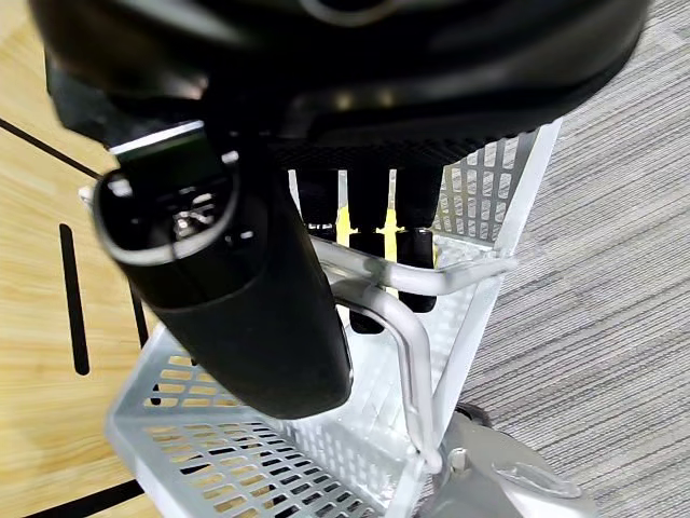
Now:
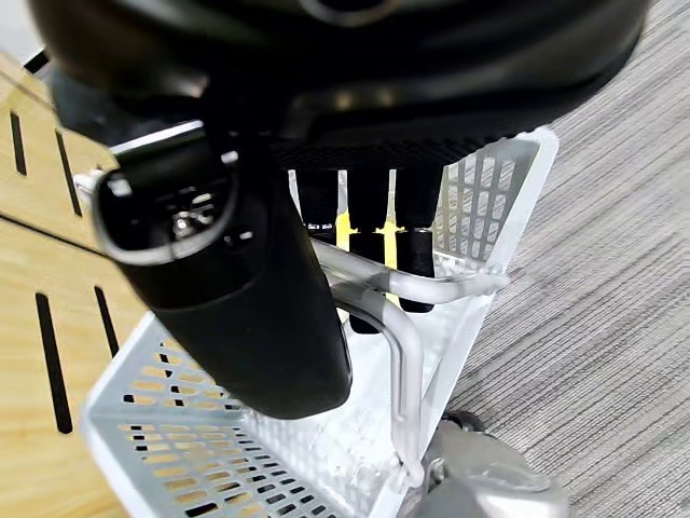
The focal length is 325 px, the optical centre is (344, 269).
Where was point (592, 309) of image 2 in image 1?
[625, 324]
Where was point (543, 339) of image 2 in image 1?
[568, 347]
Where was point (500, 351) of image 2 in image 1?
[521, 352]
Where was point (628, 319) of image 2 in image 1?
[660, 341]
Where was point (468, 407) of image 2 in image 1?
[478, 402]
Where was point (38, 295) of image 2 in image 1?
[58, 223]
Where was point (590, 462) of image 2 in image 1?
[592, 475]
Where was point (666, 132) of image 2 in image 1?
out of view
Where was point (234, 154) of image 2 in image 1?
on the gripper
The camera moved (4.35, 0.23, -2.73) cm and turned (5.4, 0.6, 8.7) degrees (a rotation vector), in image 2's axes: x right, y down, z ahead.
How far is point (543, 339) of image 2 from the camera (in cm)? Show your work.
In image 1: (568, 347)
Lens distortion: small
Corrected for the turn = (568, 347) rotated by (-5.4, -0.6, -8.7) degrees = (580, 344)
Disparity in x = 580 - 543 = 37 px
Pixels from centre = 580 - 344 = 236 px
Depth = (focal length * move right - pixels from centre * move ahead) / disparity = (325 * 4.35 - 236 * (-2.73)) / 37 = (1413.75 - (-644.28)) / 37 = 2058.03 / 37 = 55.6 cm
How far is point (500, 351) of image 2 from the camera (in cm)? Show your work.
In image 1: (521, 352)
Lens distortion: small
Corrected for the turn = (521, 352) rotated by (-5.4, -0.6, -8.7) degrees = (534, 356)
Disparity in x = 534 - 500 = 34 px
Pixels from centre = 534 - 344 = 190 px
Depth = (focal length * move right - pixels from centre * move ahead) / disparity = (325 * 4.35 - 190 * (-2.73)) / 34 = (1413.75 - (-518.7)) / 34 = 1932.45 / 34 = 56.8 cm
